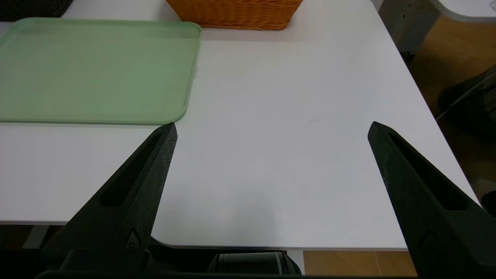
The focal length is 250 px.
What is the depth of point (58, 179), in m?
0.324
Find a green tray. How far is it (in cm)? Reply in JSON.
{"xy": [92, 71], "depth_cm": 43.9}
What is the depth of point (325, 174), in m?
0.340
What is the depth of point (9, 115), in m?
0.378
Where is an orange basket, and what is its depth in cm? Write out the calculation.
Pixel: (259, 14)
Edge pixels: (178, 15), (292, 15)
Apparent span = 292 - 178 = 114 px
True span ~ 23.1 cm
Distance from the camera = focal length * true span / apparent span = 250 * 23.1 / 114 = 50.7 cm
